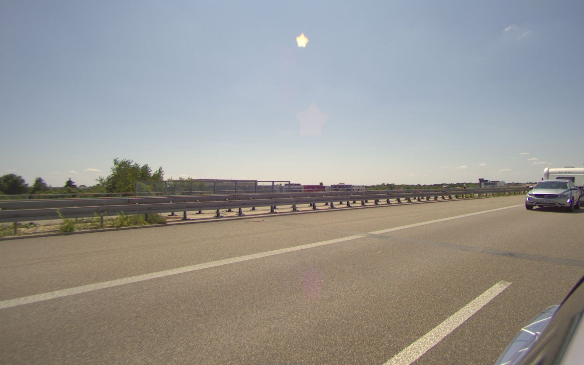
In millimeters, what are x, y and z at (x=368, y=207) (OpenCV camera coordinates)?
(4309, 1471, 16155)

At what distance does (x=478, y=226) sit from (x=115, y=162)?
3188 inches

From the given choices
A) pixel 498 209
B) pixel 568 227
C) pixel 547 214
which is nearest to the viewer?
pixel 568 227

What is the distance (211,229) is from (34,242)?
4.10 m

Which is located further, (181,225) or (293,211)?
(293,211)

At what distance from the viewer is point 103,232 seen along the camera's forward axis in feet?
27.6

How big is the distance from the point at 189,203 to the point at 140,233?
115 inches

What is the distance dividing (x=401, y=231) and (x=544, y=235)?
369cm

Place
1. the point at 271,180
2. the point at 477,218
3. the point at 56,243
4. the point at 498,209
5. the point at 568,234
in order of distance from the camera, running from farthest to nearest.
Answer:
the point at 271,180 → the point at 498,209 → the point at 477,218 → the point at 568,234 → the point at 56,243

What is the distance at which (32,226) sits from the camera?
370 inches

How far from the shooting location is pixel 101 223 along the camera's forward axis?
366 inches

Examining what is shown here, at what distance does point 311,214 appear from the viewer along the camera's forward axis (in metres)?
13.1

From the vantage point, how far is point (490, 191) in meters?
30.3

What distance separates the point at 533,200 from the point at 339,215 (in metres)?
11.6

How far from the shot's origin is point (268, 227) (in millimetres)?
9370

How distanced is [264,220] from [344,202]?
9283 mm

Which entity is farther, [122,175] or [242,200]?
[122,175]

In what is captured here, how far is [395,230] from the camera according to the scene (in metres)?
8.90

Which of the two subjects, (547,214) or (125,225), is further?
(547,214)

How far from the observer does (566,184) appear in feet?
55.0

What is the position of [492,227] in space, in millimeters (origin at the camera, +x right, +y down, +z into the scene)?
(6318, 1451, 9321)

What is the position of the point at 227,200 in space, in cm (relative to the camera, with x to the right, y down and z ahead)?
(-290, 100, 1457)

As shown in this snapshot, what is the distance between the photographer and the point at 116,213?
9.52 meters
